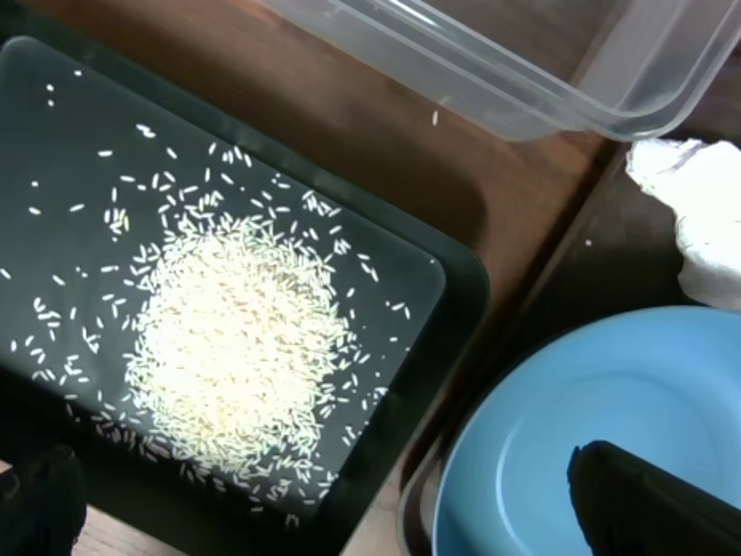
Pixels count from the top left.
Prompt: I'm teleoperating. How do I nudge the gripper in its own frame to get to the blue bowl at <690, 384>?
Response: right by 185 millimeters, then down by 84 millimeters, then forward by 140 millimeters

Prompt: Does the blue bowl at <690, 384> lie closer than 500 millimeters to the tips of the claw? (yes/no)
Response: yes

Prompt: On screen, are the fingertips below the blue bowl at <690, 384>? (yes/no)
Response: yes

